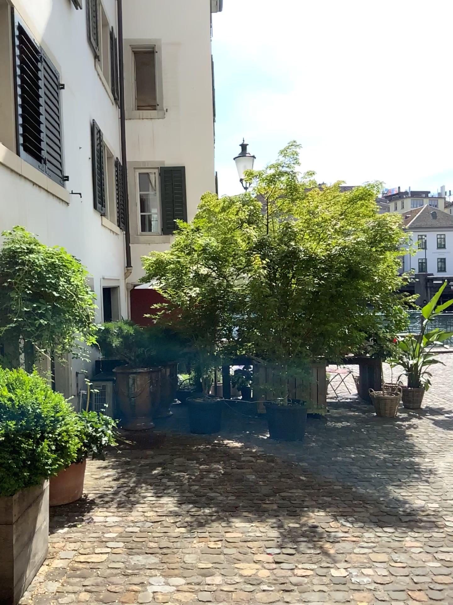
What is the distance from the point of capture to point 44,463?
101 inches

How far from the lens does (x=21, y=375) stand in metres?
2.70

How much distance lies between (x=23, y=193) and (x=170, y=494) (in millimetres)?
3019

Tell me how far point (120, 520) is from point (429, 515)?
7.22ft

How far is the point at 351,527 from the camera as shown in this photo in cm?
338

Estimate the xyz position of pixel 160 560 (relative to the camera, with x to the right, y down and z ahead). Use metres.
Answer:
(-0.39, 1.50, 2.92)

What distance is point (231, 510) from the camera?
3.65 m

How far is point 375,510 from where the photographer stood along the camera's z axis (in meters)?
3.66

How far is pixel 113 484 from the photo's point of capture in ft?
13.8

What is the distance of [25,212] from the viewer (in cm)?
475

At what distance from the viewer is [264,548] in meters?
3.07

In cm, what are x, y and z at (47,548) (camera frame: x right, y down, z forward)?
(-107, 147, 299)

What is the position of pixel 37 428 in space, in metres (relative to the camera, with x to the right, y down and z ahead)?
(-0.96, 0.64, 2.55)

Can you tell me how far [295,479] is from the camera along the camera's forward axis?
4.34 metres
